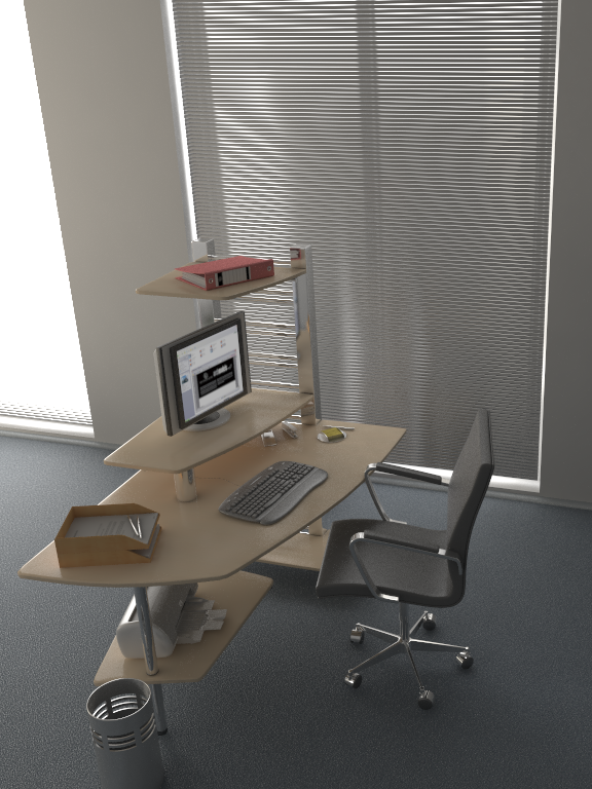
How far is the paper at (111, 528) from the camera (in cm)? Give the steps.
Edge pixels: (68, 528), (153, 528)
True size ≈ 30.0 cm
Size in the image = 153 - 68 = 85 px
Focal length ≈ 910 px
Depth = focal length * true size / size in the image = 910 * 30.0 / 85 = 321.2 cm
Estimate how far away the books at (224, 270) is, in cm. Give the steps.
Edge pixels: (180, 279), (273, 262)
True size ≈ 39.3 cm
Size in the image = sqrt((273 - 180)^2 + (279 - 262)^2) = 95 px
Depth = focal length * true size / size in the image = 910 * 39.3 / 95 = 376.5 cm
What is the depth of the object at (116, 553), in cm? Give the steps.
Edge pixels: (58, 560), (160, 534)
True size ≈ 37.7 cm
Size in the image = sqrt((160 - 58)^2 + (560 - 534)^2) = 105 px
Depth = focal length * true size / size in the image = 910 * 37.7 / 105 = 326.7 cm
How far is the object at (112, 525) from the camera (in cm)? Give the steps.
Edge pixels: (58, 530), (155, 526)
True size ≈ 34.2 cm
Size in the image = sqrt((155 - 58)^2 + (530 - 526)^2) = 97 px
Depth = focal length * true size / size in the image = 910 * 34.2 / 97 = 320.8 cm
